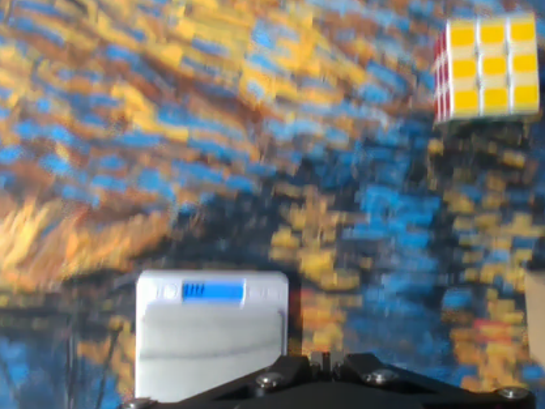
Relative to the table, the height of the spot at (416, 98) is 0 mm.
